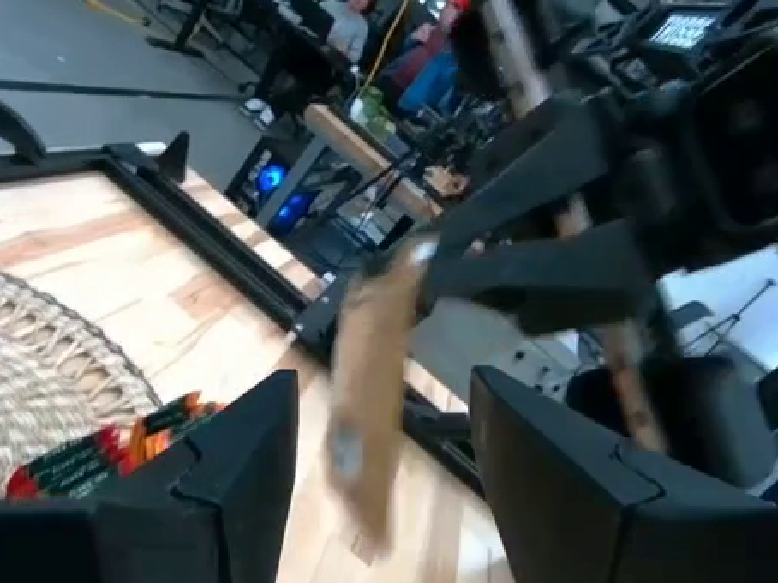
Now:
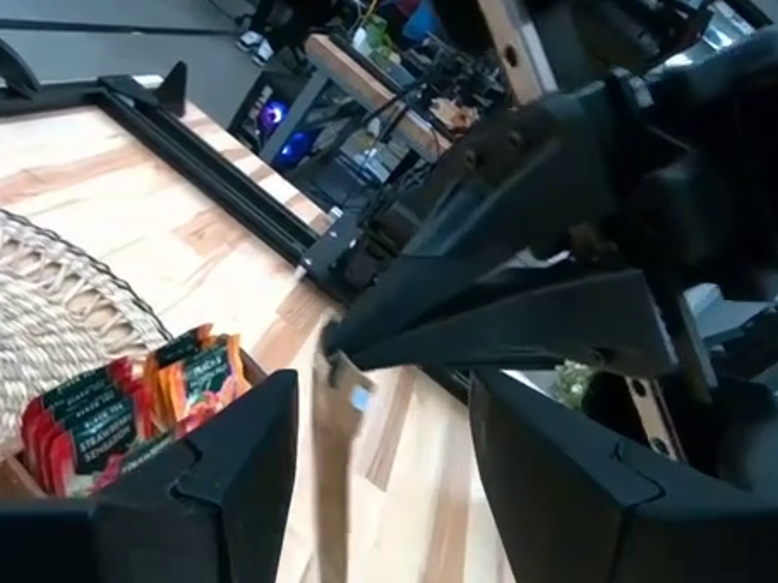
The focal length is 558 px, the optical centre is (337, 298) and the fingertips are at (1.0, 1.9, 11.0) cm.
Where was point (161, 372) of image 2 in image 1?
[148, 440]
